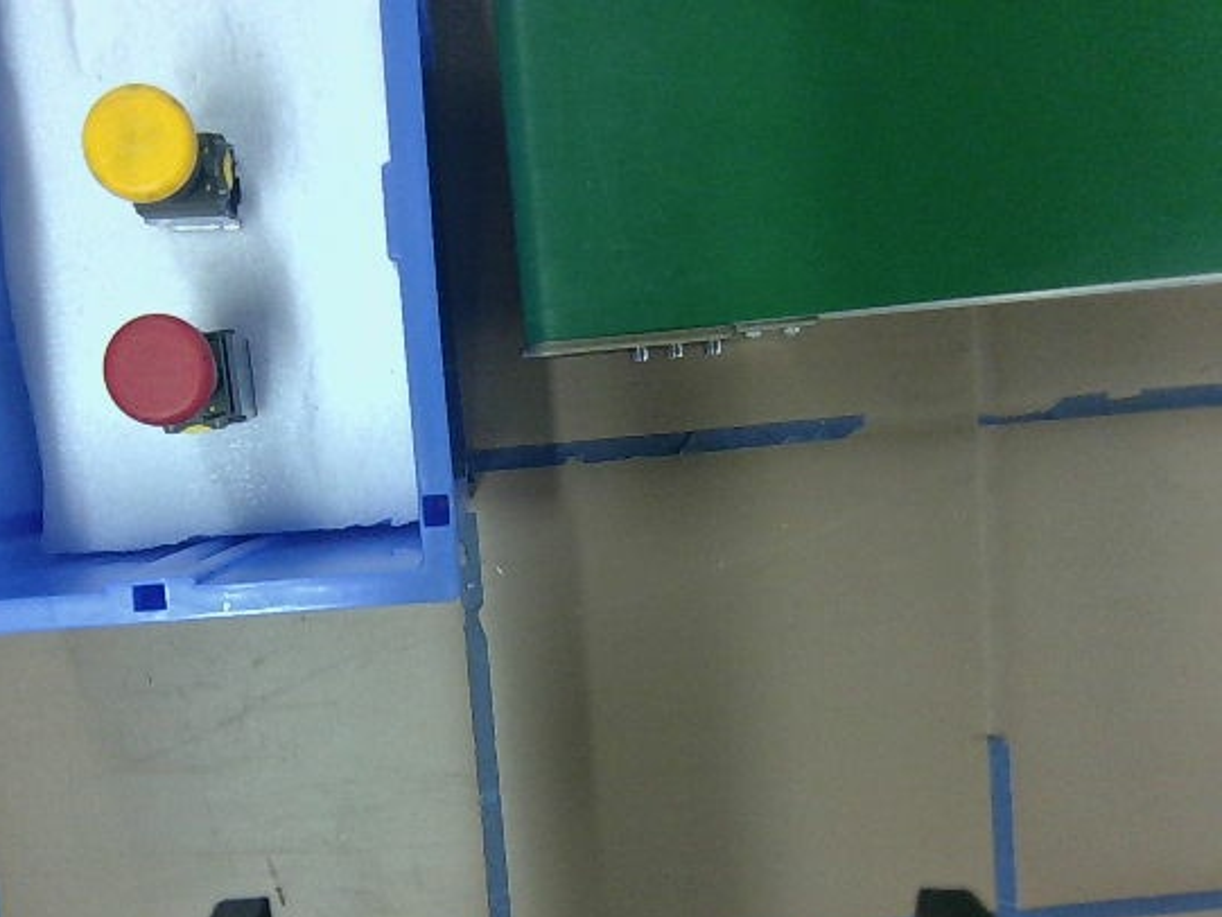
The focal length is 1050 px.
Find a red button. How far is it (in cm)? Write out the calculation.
Position in the image: (161, 373)
Opposite edges: (105, 370), (215, 370)
Size in the image = 215 − 105 = 110 px
Physical size ≈ 3.8 cm
Distance from the camera = focal length × physical size ÷ size in the image = 1050 × 3.8 ÷ 110 = 36.3 cm
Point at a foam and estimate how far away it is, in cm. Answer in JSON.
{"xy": [281, 77], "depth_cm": 42.9}
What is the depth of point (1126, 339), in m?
0.476
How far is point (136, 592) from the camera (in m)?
0.340
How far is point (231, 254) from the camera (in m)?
0.436
